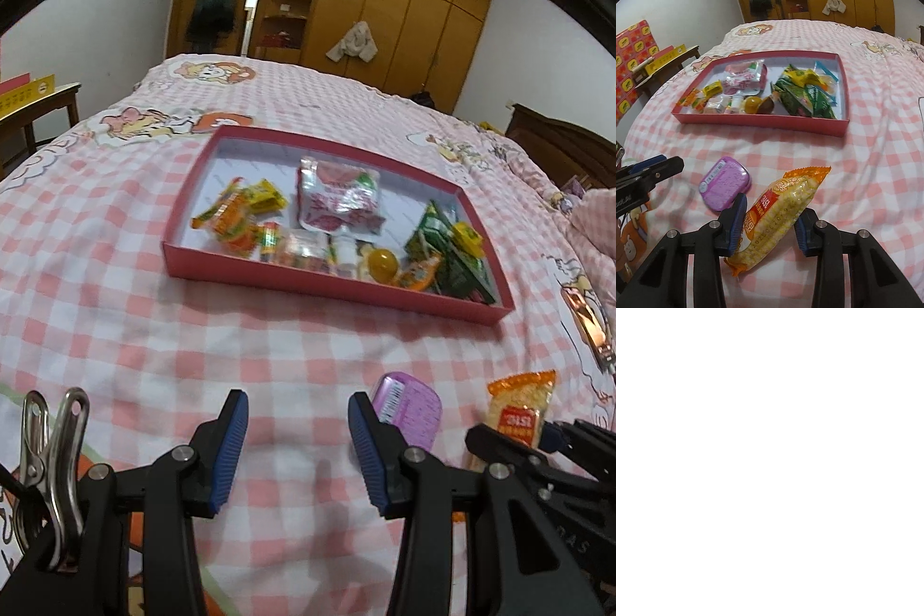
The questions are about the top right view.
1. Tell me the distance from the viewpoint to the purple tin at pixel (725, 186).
approx. 146 millimetres
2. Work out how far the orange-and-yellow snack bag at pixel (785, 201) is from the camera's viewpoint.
approx. 85 millimetres
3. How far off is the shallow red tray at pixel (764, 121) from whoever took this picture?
approx. 174 millimetres
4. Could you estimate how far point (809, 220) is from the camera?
approx. 80 millimetres
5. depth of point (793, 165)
approx. 156 millimetres
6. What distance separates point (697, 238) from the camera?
approx. 61 millimetres
